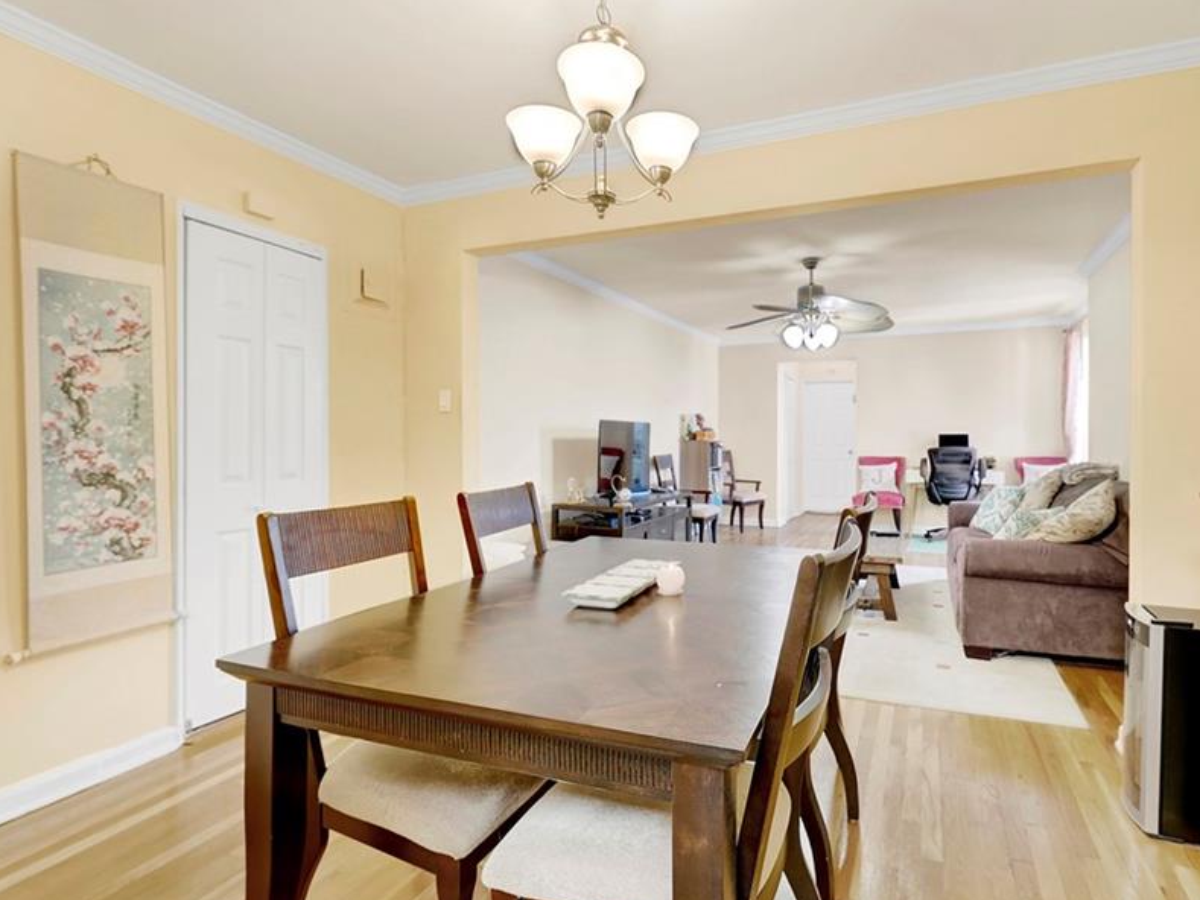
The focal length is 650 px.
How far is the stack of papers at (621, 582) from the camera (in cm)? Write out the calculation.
Edges: (572, 606), (665, 562)
Actual size ≈ 26.2 cm
Size in pixels = sqrt((665 - 572)^2 + (606 - 562)^2) = 103 px
Depth = focal length * actual size / size in pixels = 650 * 26.2 / 103 = 165.3 cm
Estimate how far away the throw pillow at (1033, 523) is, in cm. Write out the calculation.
Edges: (994, 538), (1064, 510)
Actual size ≈ 43.8 cm
Size in pixels = sqrt((1064 - 994)^2 + (538 - 510)^2) = 75 px
Depth = focal length * actual size / size in pixels = 650 * 43.8 / 75 = 379.6 cm
